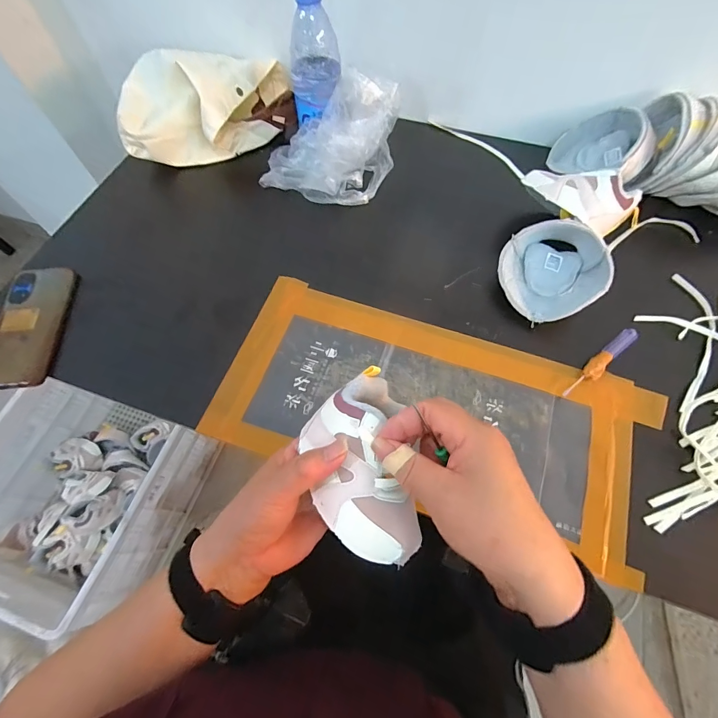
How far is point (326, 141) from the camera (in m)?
0.449
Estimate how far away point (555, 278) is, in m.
0.405
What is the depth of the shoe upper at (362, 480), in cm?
28.0
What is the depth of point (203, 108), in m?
0.515
